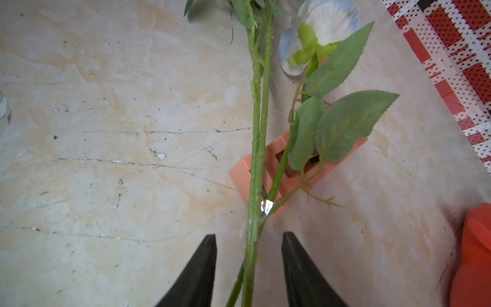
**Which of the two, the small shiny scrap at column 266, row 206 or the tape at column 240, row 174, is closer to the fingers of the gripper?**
the small shiny scrap

